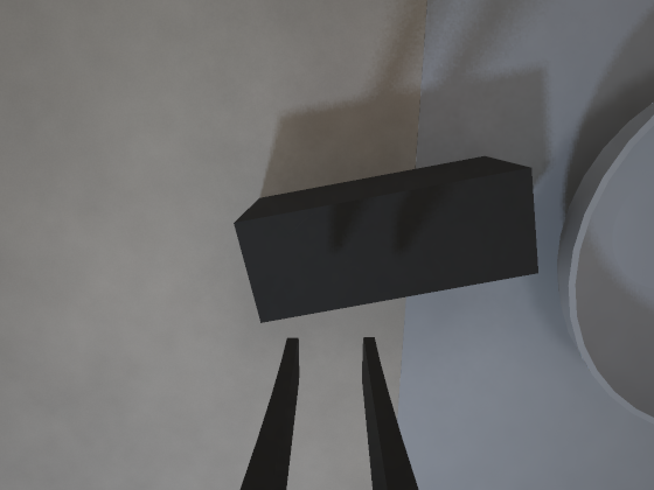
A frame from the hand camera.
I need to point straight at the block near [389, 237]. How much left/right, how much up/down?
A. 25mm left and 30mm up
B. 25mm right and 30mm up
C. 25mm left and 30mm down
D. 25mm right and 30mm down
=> B
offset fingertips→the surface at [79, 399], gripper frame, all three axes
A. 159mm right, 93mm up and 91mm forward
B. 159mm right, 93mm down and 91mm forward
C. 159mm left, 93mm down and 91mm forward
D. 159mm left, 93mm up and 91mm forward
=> C
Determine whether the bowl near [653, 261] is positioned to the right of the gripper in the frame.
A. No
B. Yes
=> B
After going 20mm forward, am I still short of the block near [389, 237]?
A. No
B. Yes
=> B
